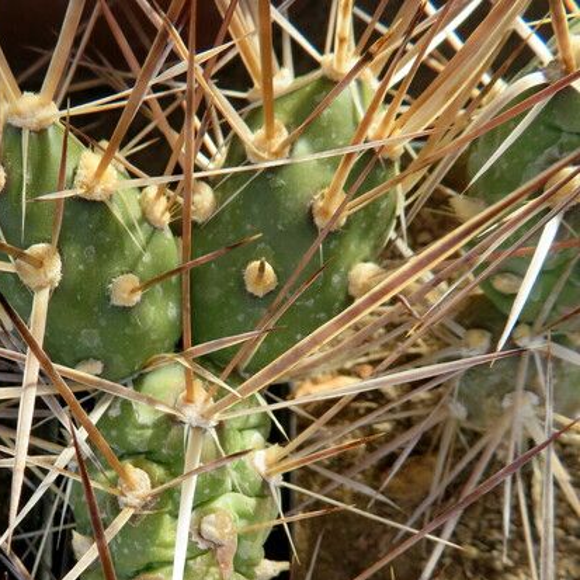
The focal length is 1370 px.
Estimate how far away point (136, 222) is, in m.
0.153
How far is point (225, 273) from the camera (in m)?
0.159
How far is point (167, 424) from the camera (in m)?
0.162
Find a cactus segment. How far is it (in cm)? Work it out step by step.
Pixel: (287, 231)
Endpoints: (225, 360), (348, 87)
Apparent span = √((348 − 225)² + (360 − 87)²) = 299 px
Physical span ≈ 3.4 cm
Depth = focal length × physical span ÷ apparent span = 1370 × 3.4 ÷ 299 = 15.6 cm
